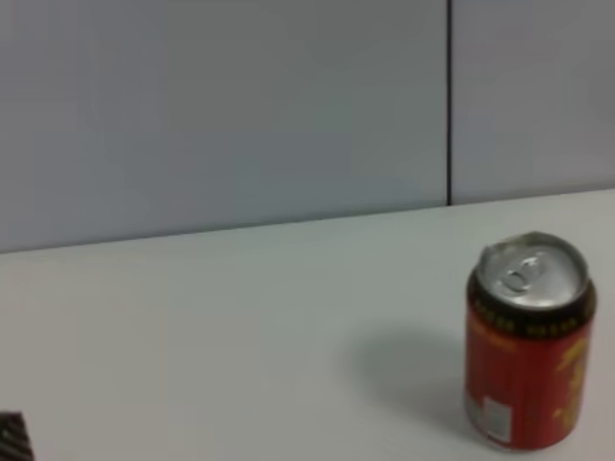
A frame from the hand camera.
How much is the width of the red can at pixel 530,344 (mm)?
58 mm
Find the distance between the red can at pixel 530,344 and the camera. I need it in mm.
403 mm
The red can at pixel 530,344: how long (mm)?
118 mm
